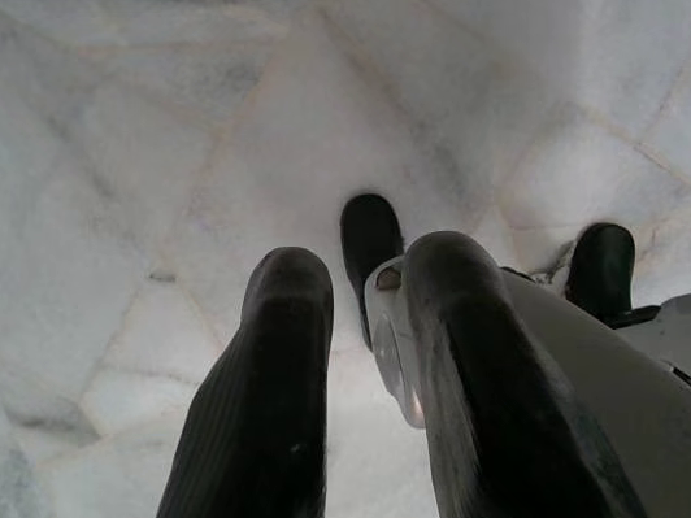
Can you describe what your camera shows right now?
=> Two dark gripper fingers point out over a pale, veined stone floor, with rounded black shapes and smooth grey-white parts of a machine beneath and to the right of them.
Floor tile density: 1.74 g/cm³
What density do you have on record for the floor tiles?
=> 1.74 g/cm³
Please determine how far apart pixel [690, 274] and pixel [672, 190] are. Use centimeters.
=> 11.0 cm
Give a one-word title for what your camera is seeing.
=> Downward
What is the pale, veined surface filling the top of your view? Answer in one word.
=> Floor
